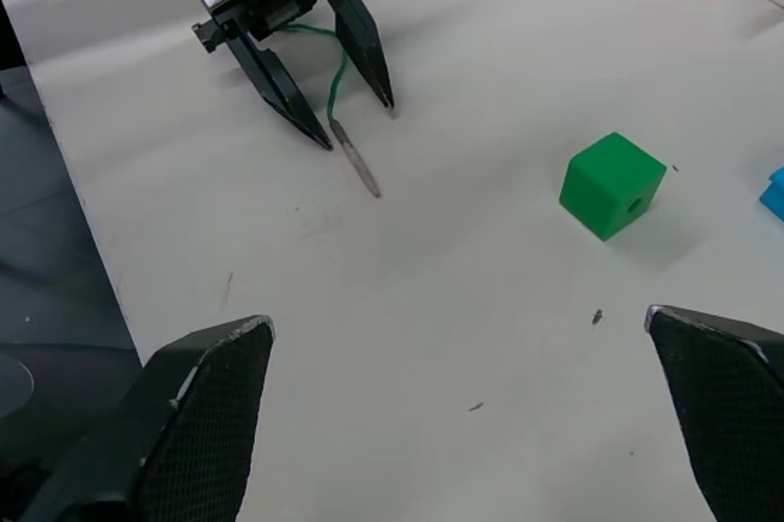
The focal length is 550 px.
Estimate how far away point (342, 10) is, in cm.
27.4
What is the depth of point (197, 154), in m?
0.28
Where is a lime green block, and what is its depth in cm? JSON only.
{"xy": [612, 180], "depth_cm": 22.6}
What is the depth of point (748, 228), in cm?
24.2
